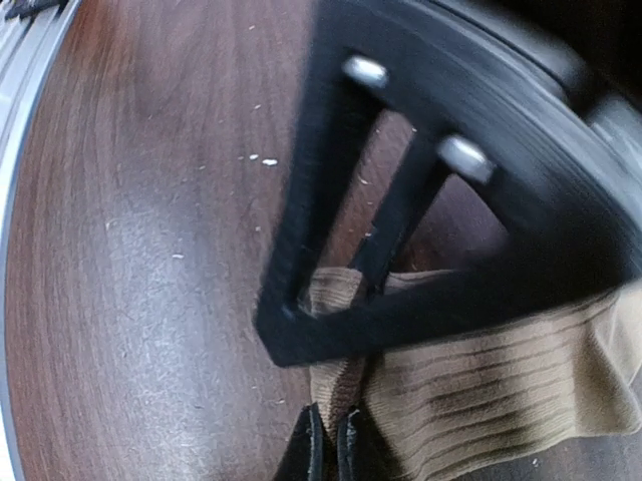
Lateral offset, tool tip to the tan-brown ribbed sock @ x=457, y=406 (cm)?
4.4 cm right.

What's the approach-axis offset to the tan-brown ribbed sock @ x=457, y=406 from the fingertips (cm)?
Roughly 0.9 cm.

